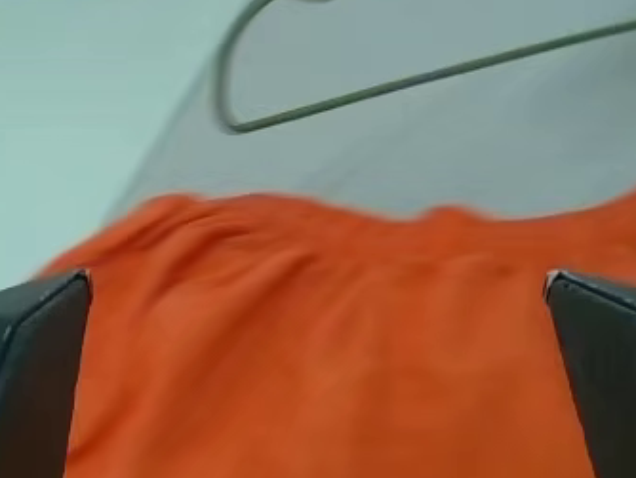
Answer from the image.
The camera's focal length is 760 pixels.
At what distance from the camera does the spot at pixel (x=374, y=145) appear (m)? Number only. 0.394
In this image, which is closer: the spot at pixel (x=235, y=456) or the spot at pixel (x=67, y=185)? spot at pixel (x=235, y=456)
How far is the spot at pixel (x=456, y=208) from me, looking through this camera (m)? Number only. 0.323
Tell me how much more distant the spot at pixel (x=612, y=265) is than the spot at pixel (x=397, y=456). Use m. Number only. 0.046
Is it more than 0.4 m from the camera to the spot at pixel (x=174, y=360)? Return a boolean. False
